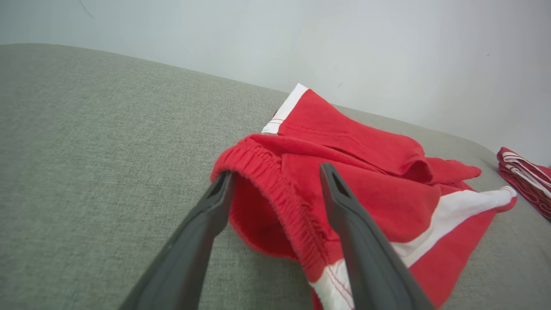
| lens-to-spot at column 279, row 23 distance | 43.8 centimetres |
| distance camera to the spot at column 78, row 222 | 11.2 centimetres |
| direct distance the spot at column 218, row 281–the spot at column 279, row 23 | 49.6 centimetres |
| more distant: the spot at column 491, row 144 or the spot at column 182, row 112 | the spot at column 491, row 144 |
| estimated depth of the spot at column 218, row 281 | 11.6 centimetres |
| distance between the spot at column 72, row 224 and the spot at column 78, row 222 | 0.3 centimetres |
